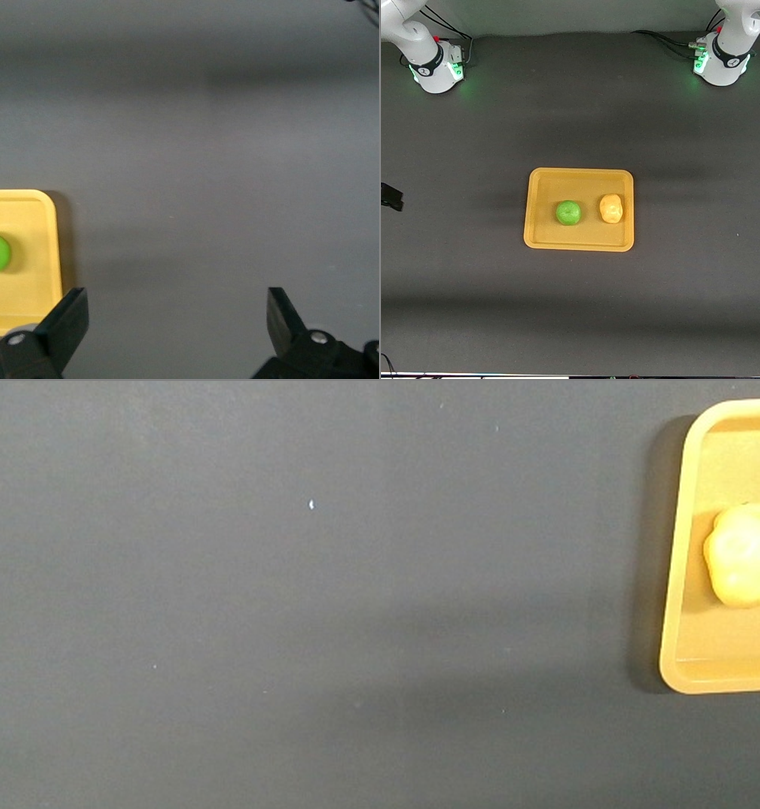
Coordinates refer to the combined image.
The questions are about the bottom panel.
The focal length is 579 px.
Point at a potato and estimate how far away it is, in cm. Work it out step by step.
Pixel: (747, 554)
Edge pixels: (743, 503), (756, 604)
Apparent size = √((756 - 743)² + (604 - 503)²) = 102 px
True size ≈ 8.8 cm
Distance = focal length × true size / apparent size = 579 × 8.8 / 102 = 50.0 cm
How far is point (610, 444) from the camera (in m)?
0.514
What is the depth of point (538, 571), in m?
0.544
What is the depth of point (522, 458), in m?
0.516
